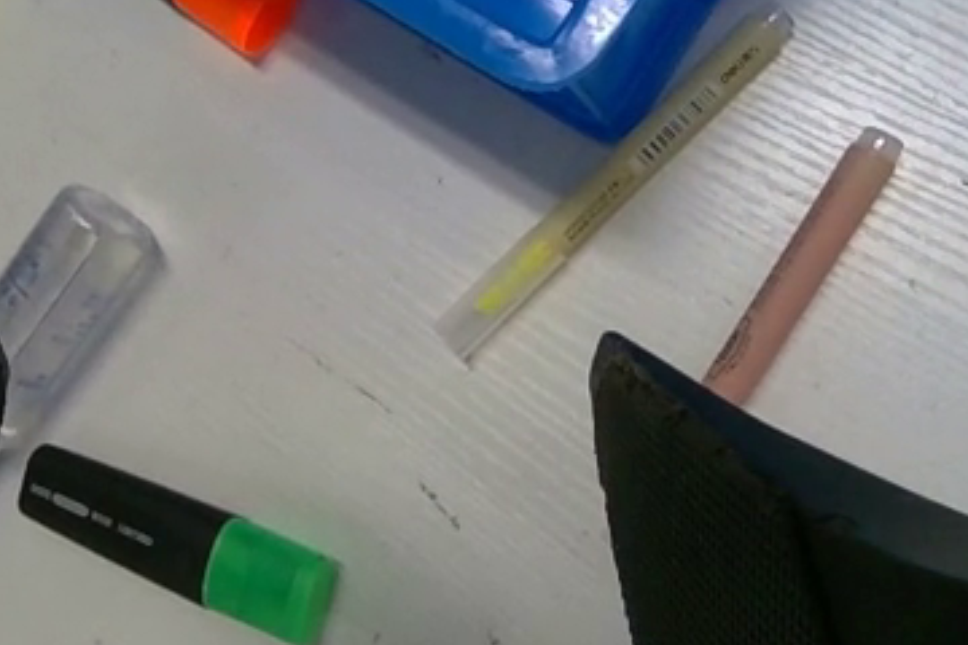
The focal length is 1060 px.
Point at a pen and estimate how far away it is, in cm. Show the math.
Location: (748, 49)
Edge pixels: (449, 344), (784, 14)
Span in the image = √((784 - 449)² + (344 - 14)²) = 470 px
True span ≈ 11.9 cm
Distance = focal length × true span / span in the image = 1060 × 11.9 / 470 = 26.8 cm
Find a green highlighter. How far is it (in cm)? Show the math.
Location: (211, 557)
Edge pixels: (159, 585), (195, 501)
Span in the image = √((195 - 159)² + (585 - 501)²) = 91 px
True span ≈ 2.6 cm
Distance = focal length × true span / span in the image = 1060 × 2.6 / 91 = 30.3 cm
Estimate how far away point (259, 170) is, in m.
0.32
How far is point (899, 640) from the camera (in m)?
0.07
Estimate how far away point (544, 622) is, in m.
0.27
